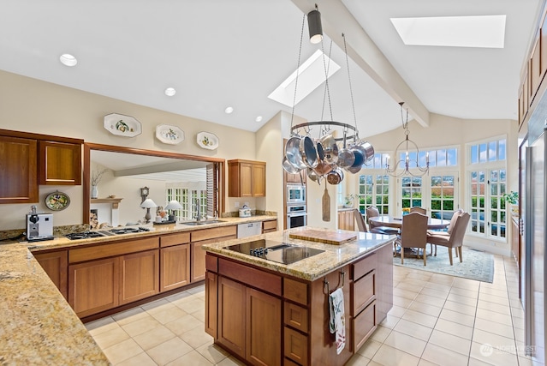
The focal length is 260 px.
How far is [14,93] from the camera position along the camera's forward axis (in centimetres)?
272

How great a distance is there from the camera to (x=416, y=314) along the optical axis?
2925mm

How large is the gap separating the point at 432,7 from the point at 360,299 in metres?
2.66

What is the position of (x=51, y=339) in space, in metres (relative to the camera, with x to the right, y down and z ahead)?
(-0.75, 0.53, 0.89)

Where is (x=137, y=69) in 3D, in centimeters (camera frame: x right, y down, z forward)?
(-164, -136, 316)

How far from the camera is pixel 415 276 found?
13.4ft

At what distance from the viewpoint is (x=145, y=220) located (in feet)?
12.4

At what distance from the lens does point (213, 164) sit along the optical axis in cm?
472

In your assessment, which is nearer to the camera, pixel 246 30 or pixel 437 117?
pixel 246 30

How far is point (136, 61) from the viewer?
10.00 feet

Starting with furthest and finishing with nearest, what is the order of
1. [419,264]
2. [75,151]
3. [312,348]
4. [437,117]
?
[437,117] > [419,264] > [75,151] > [312,348]

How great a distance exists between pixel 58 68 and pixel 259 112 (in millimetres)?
2858

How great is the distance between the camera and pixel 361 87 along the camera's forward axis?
15.6 feet

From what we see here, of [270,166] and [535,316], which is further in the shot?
[270,166]

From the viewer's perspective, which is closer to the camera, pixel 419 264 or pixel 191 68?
pixel 191 68

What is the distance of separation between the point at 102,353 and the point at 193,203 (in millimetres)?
3761

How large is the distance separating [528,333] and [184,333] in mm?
2950

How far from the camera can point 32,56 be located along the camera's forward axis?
2636 mm

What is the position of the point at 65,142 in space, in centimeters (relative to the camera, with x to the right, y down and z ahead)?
(-226, -44, 285)

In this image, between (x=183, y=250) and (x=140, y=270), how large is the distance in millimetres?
560

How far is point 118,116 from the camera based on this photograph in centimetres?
342

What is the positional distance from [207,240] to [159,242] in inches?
27.4

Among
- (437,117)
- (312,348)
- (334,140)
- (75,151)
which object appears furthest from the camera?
(437,117)
